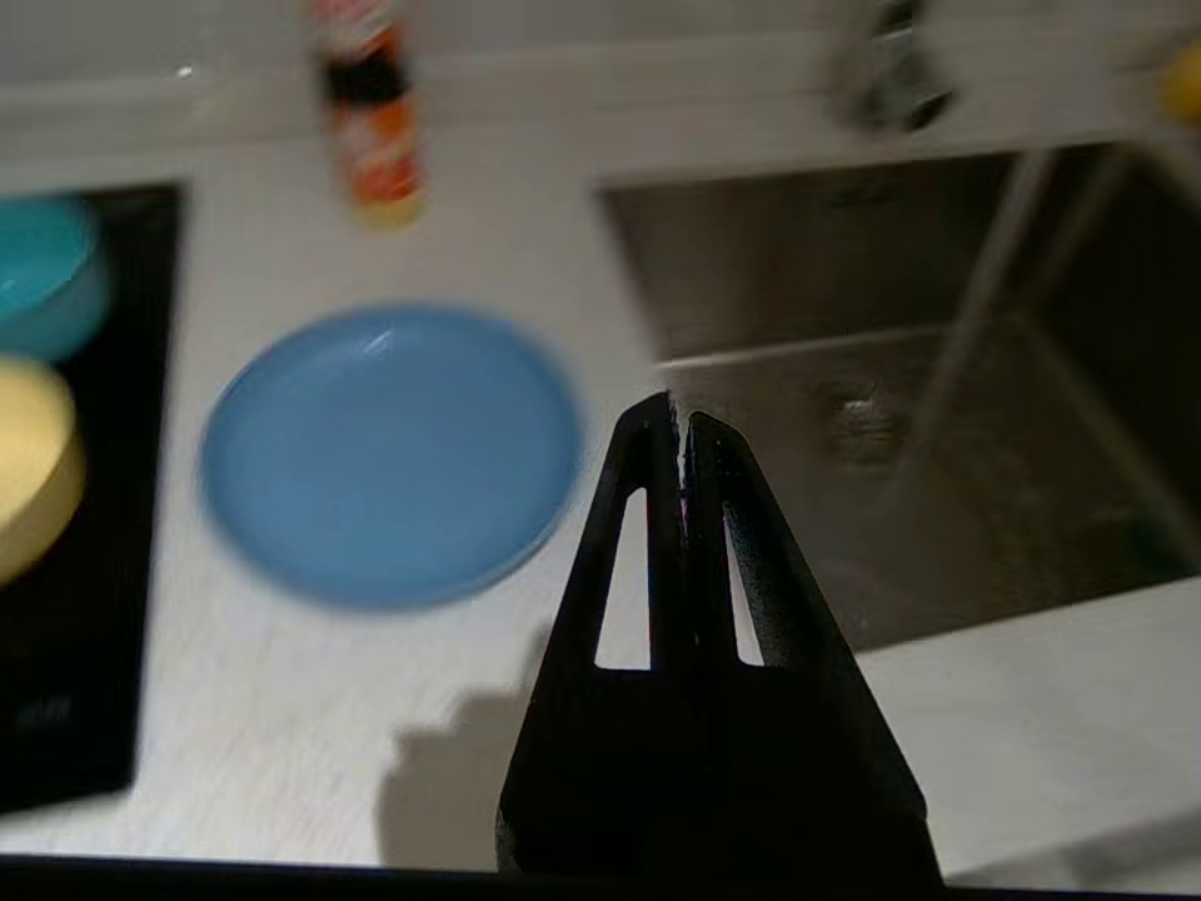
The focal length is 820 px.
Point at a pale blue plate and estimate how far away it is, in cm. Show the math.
Location: (394, 429)
Edge pixels: (202, 485), (580, 429)
Size in pixels = sqrt((580 - 202)^2 + (485 - 429)^2) = 382 px
Real size: about 20.0 cm
Depth = focal length * real size / size in pixels = 820 * 20.0 / 382 = 42.9 cm
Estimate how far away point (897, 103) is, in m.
0.65
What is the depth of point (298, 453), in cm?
44.8
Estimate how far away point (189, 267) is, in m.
0.54
